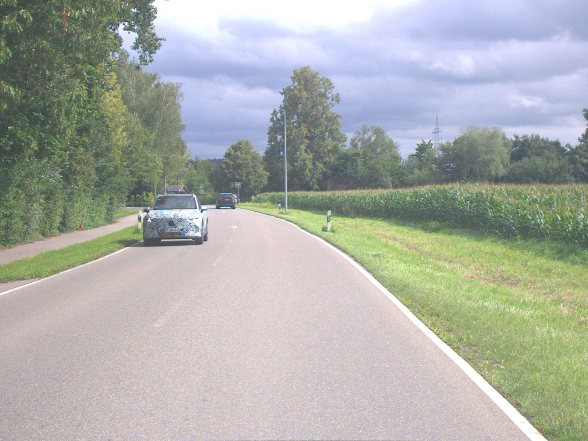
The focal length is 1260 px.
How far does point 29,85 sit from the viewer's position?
3427 cm

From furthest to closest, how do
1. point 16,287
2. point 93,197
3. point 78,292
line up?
point 93,197
point 16,287
point 78,292

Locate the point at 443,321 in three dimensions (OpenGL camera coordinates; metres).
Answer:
(1.86, -1.25, -15.68)

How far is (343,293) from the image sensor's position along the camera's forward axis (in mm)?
19818

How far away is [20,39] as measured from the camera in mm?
33709

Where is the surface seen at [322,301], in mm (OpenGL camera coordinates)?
(422, -1170, -18324)

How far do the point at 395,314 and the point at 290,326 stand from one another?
2059mm

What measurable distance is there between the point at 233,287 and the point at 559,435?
13304mm

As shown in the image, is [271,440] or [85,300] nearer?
[271,440]

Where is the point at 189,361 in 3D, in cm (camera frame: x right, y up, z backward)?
(-97, -129, -1164)

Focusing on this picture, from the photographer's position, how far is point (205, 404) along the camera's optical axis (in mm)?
9158

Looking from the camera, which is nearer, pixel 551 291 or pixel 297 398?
pixel 297 398

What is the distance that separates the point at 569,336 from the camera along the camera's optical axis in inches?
558

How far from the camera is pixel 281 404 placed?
30.6 feet

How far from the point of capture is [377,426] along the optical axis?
8.37m

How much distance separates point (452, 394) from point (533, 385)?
821 millimetres

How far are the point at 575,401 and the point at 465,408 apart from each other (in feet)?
3.29

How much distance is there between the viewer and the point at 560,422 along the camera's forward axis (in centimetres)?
837

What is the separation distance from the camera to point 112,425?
8.34 m

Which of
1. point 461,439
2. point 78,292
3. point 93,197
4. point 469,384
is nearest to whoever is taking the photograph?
point 461,439

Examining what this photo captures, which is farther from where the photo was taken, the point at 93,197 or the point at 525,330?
the point at 93,197

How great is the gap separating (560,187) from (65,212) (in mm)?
24011

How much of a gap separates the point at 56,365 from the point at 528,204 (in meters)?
34.9
